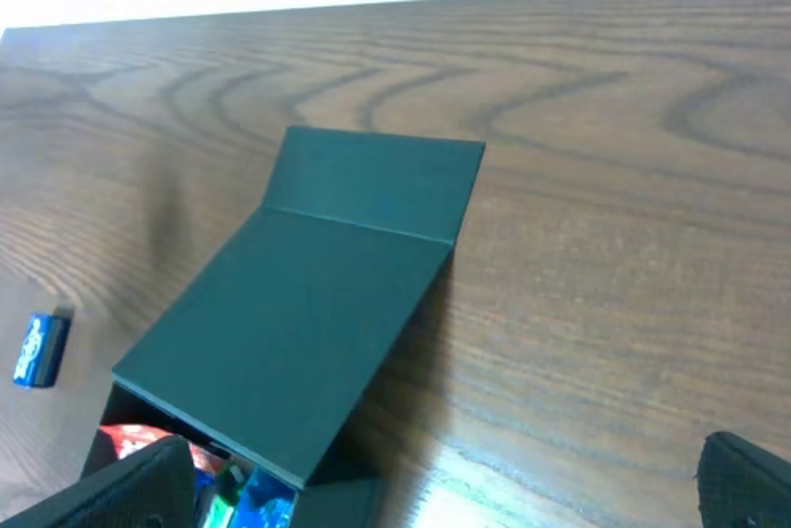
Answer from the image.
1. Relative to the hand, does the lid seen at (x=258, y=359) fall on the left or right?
left
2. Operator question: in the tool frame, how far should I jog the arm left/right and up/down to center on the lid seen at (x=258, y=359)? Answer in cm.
12.4 to the left, then 11.9 down
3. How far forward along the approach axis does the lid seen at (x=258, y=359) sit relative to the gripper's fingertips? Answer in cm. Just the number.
22.4
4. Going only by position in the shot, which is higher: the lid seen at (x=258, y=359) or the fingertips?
the lid seen at (x=258, y=359)
